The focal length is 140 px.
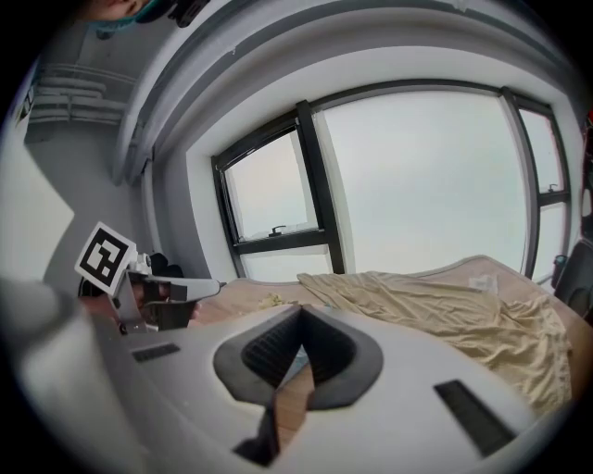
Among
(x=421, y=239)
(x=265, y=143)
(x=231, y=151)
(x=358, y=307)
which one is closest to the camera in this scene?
(x=358, y=307)

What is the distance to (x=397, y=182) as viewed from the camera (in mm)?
705

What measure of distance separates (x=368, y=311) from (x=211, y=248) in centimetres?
113.8

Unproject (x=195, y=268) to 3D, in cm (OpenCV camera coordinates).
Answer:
(-94.0, 31.3, 107.1)

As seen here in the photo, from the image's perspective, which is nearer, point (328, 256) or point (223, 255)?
point (328, 256)

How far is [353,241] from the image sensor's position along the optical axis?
0.88 meters

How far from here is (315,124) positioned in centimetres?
75.5

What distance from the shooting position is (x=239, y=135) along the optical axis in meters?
0.94

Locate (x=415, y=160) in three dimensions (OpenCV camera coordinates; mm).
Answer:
(690, -439, 632)

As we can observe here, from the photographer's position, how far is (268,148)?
0.97m

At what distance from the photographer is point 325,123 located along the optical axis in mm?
786

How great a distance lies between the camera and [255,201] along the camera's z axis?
1.12 meters

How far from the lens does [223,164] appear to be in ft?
3.58

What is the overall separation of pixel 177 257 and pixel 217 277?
2.223 feet

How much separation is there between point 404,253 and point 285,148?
1083 millimetres

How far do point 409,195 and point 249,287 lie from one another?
1.06 meters

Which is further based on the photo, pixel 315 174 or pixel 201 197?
pixel 201 197

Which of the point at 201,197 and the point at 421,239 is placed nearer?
the point at 421,239

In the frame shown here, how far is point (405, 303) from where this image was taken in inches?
12.51

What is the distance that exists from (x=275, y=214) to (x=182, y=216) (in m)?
0.84

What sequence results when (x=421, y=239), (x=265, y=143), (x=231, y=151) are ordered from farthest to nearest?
(x=231, y=151)
(x=265, y=143)
(x=421, y=239)

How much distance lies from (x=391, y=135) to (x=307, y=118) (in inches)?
21.01

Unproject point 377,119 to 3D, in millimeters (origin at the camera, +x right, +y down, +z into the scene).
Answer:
(488, -716, 660)
